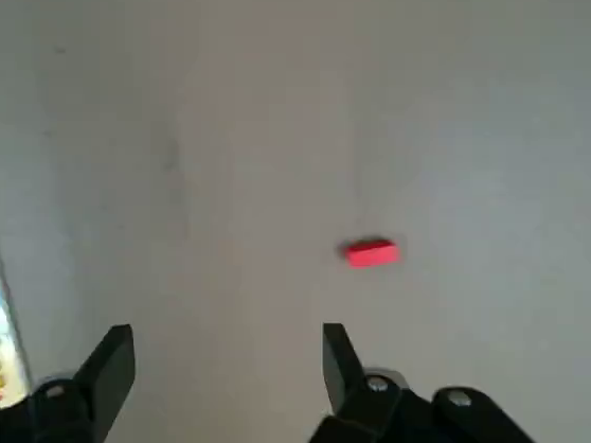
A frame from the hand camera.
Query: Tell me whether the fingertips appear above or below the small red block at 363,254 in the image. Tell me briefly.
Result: The fingertips appear below the small red block at 363,254 in the image.
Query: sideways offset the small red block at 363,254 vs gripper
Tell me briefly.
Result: Best guess: 82 mm right.
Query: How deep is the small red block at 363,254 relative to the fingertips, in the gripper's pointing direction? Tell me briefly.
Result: 118 mm forward.
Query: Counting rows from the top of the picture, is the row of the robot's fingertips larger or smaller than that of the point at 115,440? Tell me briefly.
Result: The row number is smaller for the robot's fingertips.
